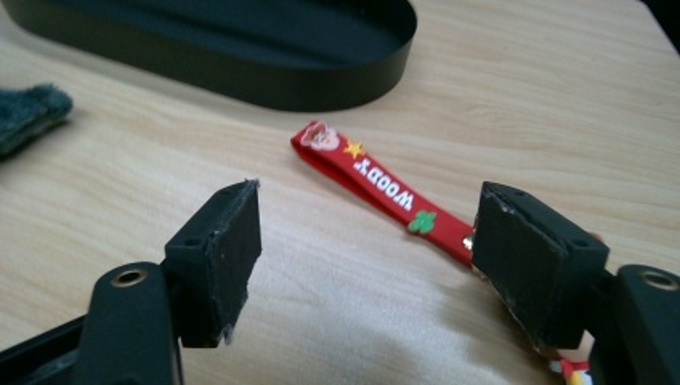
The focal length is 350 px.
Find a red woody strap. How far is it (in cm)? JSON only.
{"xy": [335, 156], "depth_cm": 16.4}
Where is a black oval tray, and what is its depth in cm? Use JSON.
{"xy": [294, 55], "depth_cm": 23.7}
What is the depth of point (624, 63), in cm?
29.0
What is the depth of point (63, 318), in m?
0.119
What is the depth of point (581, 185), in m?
0.190
